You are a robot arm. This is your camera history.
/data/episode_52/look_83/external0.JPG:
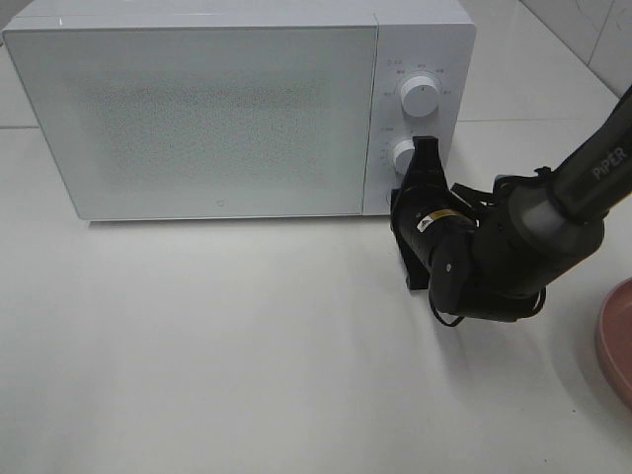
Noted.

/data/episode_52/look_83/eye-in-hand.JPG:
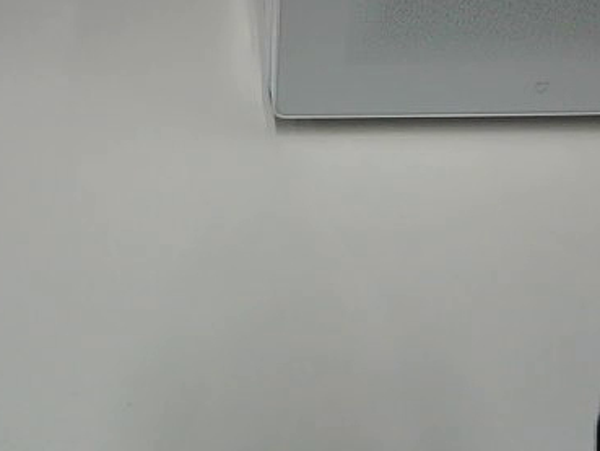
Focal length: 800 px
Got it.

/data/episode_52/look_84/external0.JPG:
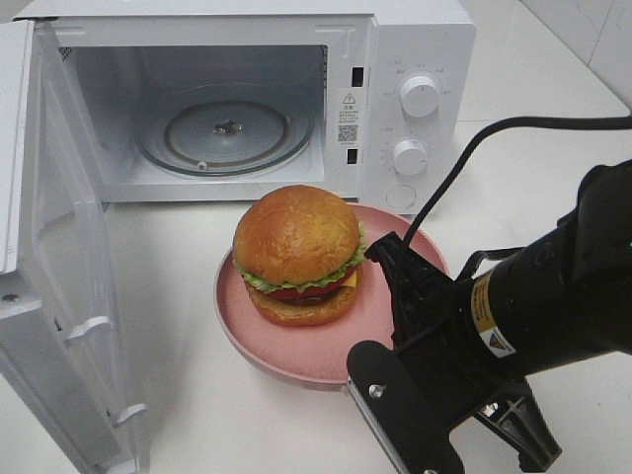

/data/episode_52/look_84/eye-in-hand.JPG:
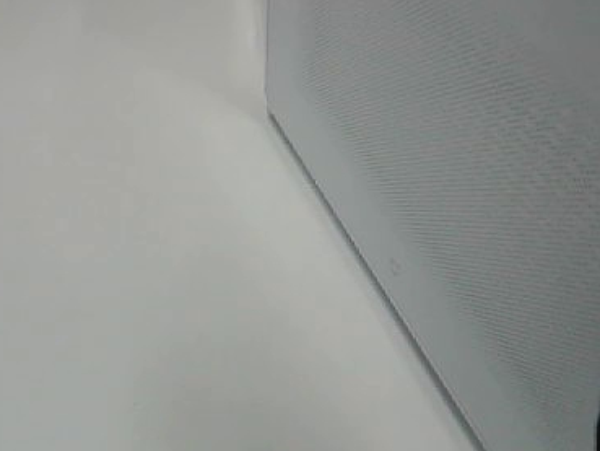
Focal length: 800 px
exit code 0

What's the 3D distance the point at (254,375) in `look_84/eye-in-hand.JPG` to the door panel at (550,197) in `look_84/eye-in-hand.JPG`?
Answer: 19.2 centimeters
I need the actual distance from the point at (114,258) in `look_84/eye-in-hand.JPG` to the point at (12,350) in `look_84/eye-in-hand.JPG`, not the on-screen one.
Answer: 7.5 centimeters
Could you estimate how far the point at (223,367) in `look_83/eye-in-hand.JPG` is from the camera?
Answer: 41.4 centimeters
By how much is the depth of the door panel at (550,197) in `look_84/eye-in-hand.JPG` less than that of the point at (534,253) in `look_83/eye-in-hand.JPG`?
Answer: 19.0 centimeters
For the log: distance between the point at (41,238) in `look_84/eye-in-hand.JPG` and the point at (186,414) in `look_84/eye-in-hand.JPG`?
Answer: 14.5 centimeters
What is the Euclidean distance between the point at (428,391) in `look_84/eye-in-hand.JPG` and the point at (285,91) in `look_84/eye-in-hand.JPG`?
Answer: 20.1 centimeters
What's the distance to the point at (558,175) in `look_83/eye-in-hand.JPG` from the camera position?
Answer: 51.0 centimeters
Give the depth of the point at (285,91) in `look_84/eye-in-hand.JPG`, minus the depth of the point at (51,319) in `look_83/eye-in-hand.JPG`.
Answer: 6.5 centimeters
